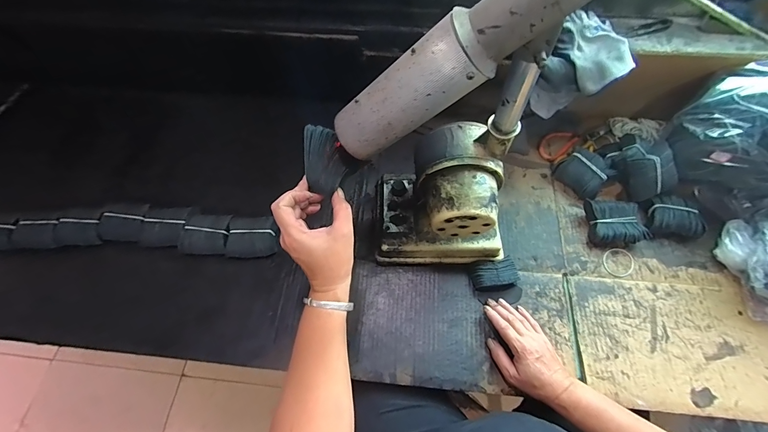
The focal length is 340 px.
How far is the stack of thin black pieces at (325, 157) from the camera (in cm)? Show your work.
Edges: (326, 127), (326, 197)
True span ≈ 8.2 cm
Span in the image = 197 - 127 = 70 px
Depth = focal length × true span / span in the image = 340 × 8.2 / 70 = 39.8 cm
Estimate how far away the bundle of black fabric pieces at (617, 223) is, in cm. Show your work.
Edges: (588, 234), (651, 235)
True span ≈ 11.4 cm
Span in the image = √((651 - 588)² + (235 - 234)²) = 63 px
Depth = focal length × true span / span in the image = 340 × 11.4 / 63 = 61.5 cm
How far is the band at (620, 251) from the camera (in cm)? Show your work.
Edges: (602, 263), (635, 263)
True span ≈ 5.9 cm
Span in the image = 635 - 602 = 33 px
Depth = focal length × true span / span in the image = 340 × 5.9 / 33 = 60.8 cm
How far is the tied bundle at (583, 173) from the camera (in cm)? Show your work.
Edges: (558, 162), (596, 195)
True span ≈ 9.8 cm
Span in the image = √((596 - 558)² + (195 - 162)²) = 50 px
Depth = focal length × true span / span in the image = 340 × 9.8 / 50 = 66.6 cm
